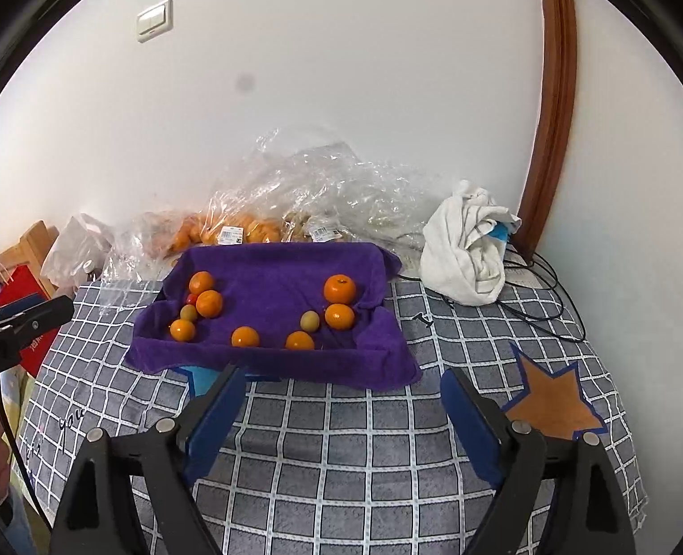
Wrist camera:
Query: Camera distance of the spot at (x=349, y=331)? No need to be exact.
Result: 0.34 m
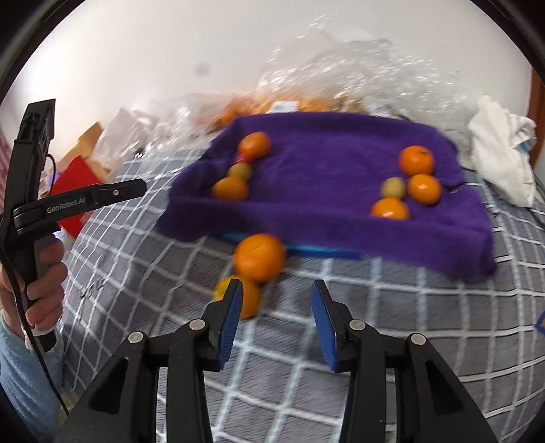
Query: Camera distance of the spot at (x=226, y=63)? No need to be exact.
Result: 0.37 m
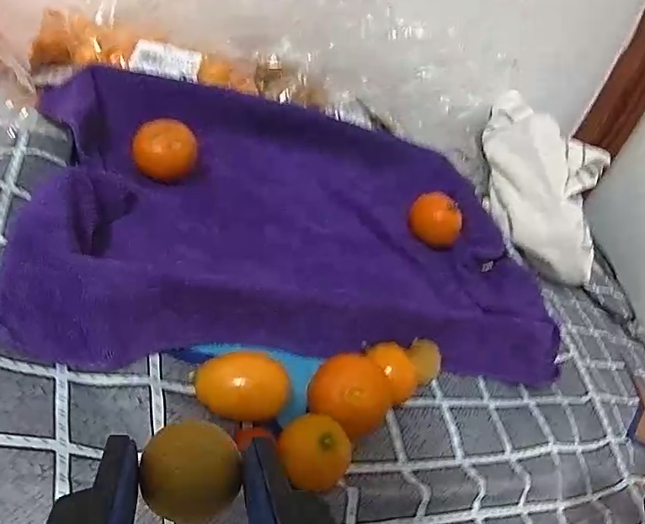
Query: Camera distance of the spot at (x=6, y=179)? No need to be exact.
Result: 0.25 m
